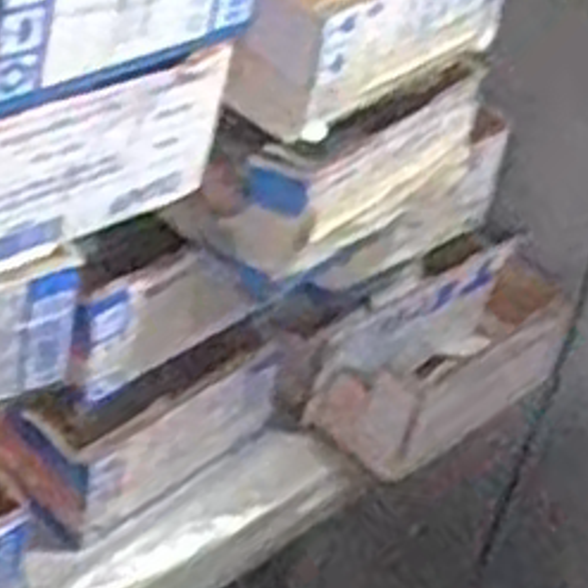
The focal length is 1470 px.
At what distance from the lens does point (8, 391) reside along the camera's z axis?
665mm

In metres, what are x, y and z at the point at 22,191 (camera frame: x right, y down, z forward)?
(-0.115, -0.043, 0.616)

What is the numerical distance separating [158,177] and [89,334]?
0.119 meters

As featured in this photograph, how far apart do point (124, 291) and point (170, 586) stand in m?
0.185

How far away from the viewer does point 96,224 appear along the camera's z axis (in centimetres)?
66.4

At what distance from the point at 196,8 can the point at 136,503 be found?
13.34 inches

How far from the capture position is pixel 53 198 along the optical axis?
634 millimetres

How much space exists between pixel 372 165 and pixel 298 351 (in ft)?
0.558

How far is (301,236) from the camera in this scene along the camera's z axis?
73.7cm

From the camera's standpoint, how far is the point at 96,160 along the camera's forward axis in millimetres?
636

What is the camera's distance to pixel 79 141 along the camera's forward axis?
2.037 ft

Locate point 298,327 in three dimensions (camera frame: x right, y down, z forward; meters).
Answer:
(0.002, 0.020, 0.887)

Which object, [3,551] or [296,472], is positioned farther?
[296,472]

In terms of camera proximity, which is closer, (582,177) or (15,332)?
(15,332)

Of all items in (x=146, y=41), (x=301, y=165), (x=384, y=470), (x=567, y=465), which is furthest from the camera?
(x=567, y=465)

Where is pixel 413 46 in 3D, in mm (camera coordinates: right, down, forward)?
(60, -125, 751)

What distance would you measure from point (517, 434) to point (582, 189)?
0.541ft

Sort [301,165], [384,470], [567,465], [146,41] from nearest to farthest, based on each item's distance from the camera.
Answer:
[146,41] < [301,165] < [384,470] < [567,465]

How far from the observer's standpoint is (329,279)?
2.855 ft

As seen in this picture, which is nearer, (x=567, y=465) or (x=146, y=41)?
(x=146, y=41)

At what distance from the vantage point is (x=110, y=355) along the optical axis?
0.780 metres

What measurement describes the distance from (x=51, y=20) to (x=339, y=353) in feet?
1.246

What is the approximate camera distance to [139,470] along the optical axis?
0.810 m
